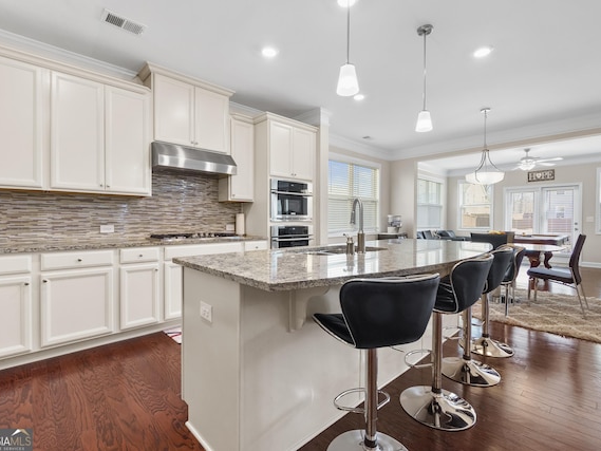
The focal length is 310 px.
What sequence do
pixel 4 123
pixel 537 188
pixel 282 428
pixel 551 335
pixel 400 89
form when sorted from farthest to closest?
1. pixel 537 188
2. pixel 400 89
3. pixel 551 335
4. pixel 4 123
5. pixel 282 428

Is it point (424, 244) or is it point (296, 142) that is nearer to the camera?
point (424, 244)

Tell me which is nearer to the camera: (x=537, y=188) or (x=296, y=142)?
(x=296, y=142)

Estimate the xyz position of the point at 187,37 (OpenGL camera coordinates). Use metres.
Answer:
(-0.99, 1.66, -2.72)

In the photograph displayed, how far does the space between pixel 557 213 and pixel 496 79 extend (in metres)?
5.94

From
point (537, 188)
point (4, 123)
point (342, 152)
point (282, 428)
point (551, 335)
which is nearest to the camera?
point (282, 428)

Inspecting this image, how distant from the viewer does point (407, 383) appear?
7.00 feet

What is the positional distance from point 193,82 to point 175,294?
227cm

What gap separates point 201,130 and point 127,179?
3.16 ft

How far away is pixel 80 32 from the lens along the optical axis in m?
2.63

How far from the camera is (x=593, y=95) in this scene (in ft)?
12.7

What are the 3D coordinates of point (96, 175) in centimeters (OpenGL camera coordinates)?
(-186, 45, -283)

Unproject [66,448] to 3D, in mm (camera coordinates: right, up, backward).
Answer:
(-1162, -1105, -1539)

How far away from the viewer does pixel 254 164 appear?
13.6 feet

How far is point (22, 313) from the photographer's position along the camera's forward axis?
2348mm

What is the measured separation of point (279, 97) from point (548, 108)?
379 cm

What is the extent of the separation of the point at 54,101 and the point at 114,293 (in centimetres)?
170

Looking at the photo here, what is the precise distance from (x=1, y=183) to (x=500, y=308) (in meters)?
5.18

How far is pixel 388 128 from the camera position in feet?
17.6

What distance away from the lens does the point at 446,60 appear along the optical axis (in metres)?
3.11

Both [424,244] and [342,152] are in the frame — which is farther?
[342,152]

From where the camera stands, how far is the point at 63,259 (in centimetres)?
251

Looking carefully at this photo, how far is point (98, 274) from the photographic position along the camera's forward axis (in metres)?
2.68
